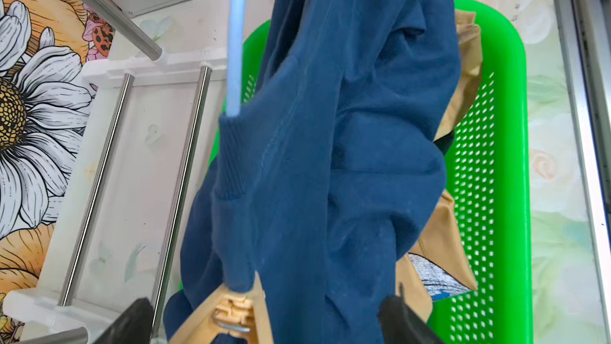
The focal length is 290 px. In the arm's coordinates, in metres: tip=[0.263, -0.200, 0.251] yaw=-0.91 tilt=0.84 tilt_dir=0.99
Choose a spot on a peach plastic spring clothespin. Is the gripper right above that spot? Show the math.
Peach plastic spring clothespin: at (246, 319)
Going straight down, the gripper lands at: (274, 313)
Offset right in the picture ≈ -0.011 m
Offset up in the picture ≈ -0.003 m
Picture right, in the arm's axes = (cos(yaw), sin(yaw)) = (cos(-0.91), sin(-0.91)) = (0.614, -0.790)
Picture up, in the arm's axes = (-sin(yaw), cos(yaw)) = (0.790, 0.614)
Move = offset right · picture right + offset up · picture up = -0.011 · (0.614, -0.790) + (-0.003) · (0.790, 0.614) = (-0.009, 0.007) m
Target = tip + move = (0.263, -0.200) + (-0.009, 0.007) = (0.254, -0.193) m
Distance to move = √((-0.009)² + 0.007²) = 0.011 m
Lined up (within 0.02 m)? 0.011 < 0.02, so yes
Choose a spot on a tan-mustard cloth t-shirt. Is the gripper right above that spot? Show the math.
Tan-mustard cloth t-shirt: at (447, 233)
Going straight down, the gripper lands at: (274, 313)
Offset right in the picture ≈ 0.082 m
Offset up in the picture ≈ 0.030 m
Picture right, in the arm's axes = (cos(yaw), sin(yaw)) = (cos(-0.91), sin(-0.91)) = (0.614, -0.790)
Picture up, in the arm's axes = (-sin(yaw), cos(yaw)) = (0.790, 0.614)
Move = offset right · picture right + offset up · picture up = 0.082 · (0.614, -0.790) + 0.030 · (0.790, 0.614) = (0.074, -0.046) m
Target = tip + move = (0.263, -0.200) + (0.074, -0.046) = (0.337, -0.246) m
Distance to move = √(0.074² + (-0.046)²) = 0.087 m
Lined up (within 0.02 m)? 0.087 ≥ 0.02, so no
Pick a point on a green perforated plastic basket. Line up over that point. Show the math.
Green perforated plastic basket: at (491, 170)
Going straight down, the gripper lands at: (274, 313)
Offset right in the picture ≈ 0.122 m
Offset up in the picture ≈ 0.074 m
Picture right, in the arm's axes = (cos(yaw), sin(yaw)) = (cos(-0.91), sin(-0.91)) = (0.614, -0.790)
Picture up, in the arm's axes = (-sin(yaw), cos(yaw)) = (0.790, 0.614)
Move = offset right · picture right + offset up · picture up = 0.122 · (0.614, -0.790) + 0.074 · (0.790, 0.614) = (0.133, -0.051) m
Target = tip + move = (0.263, -0.200) + (0.133, -0.051) = (0.396, -0.251) m
Distance to move = √(0.133² + (-0.051)²) = 0.142 m
Lined up to begin with (within 0.02 m)? 0.142 ≥ 0.02, so no
